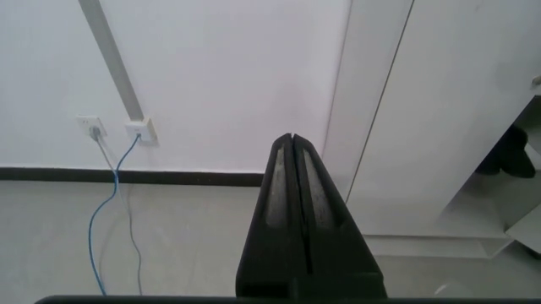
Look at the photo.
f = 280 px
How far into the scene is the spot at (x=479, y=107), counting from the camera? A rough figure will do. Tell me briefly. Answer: Its depth is about 43 centimetres.
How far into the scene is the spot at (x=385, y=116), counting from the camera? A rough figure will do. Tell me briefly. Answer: Its depth is about 44 centimetres.
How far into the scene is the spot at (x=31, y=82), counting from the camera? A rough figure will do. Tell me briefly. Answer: Its depth is about 69 centimetres.
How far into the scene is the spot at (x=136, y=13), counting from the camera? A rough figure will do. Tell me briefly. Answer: Its depth is about 58 centimetres.
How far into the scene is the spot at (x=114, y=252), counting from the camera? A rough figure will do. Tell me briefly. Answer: Its depth is about 80 centimetres.
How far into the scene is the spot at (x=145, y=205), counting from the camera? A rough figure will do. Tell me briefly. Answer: Its depth is about 89 centimetres.
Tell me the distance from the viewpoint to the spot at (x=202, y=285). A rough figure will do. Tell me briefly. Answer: About 75 centimetres from the camera.
